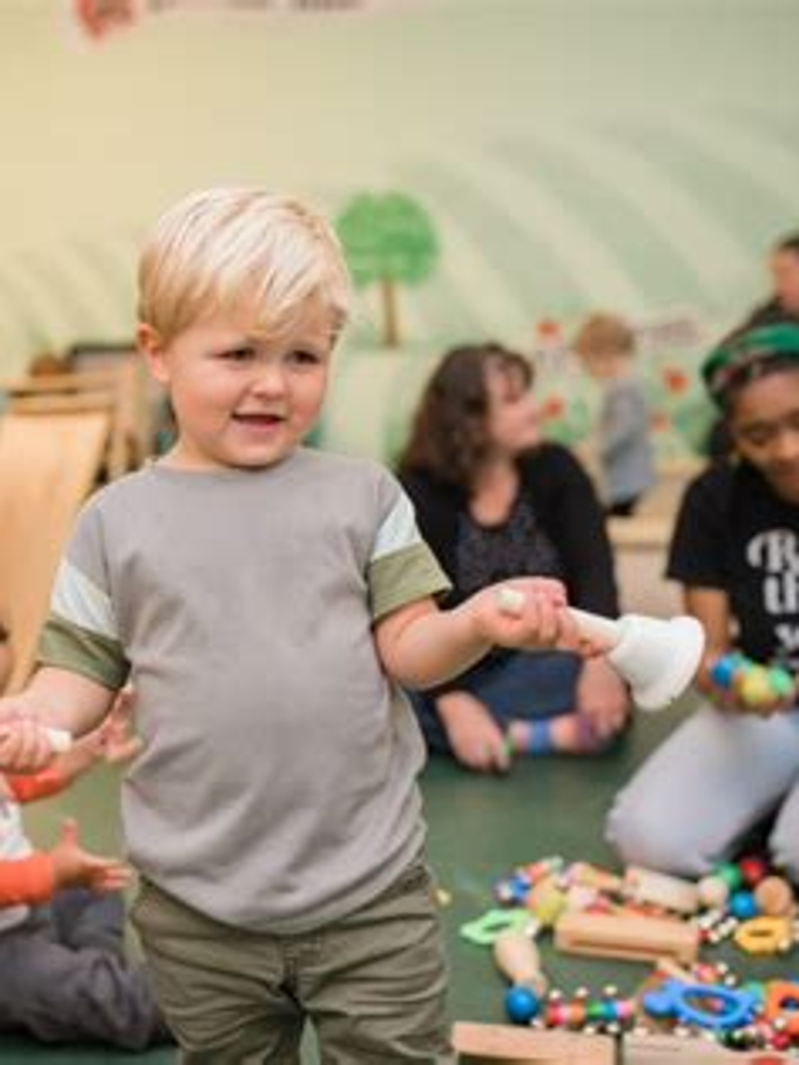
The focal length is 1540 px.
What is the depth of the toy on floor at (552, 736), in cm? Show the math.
Edges: (507, 738), (609, 738)
True size ≈ 23.1 cm
Size in the image = 609 - 507 = 102 px
Distance = focal length · true size / size in the image = 1540 · 23.1 / 102 = 348.8 cm
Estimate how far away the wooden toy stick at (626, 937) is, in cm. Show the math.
Edges: (553, 929), (700, 943)
True size ≈ 23.8 cm
Size in the image = √((700 - 553)² + (943 - 929)²) = 148 px
Distance = focal length · true size / size in the image = 1540 · 23.8 / 148 = 247.6 cm
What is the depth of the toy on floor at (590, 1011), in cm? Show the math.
Edges: (531, 1018), (637, 1021)
True size ≈ 15.1 cm
Size in the image = √((637 - 531)² + (1021 - 1018)²) = 106 px
Distance = focal length · true size / size in the image = 1540 · 15.1 / 106 = 219.4 cm
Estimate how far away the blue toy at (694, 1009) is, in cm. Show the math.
Edges: (642, 996), (757, 1014)
True size ≈ 16.7 cm
Size in the image = √((757 - 642)² + (1014 - 996)²) = 116 px
Distance = focal length · true size / size in the image = 1540 · 16.7 / 116 = 221.7 cm
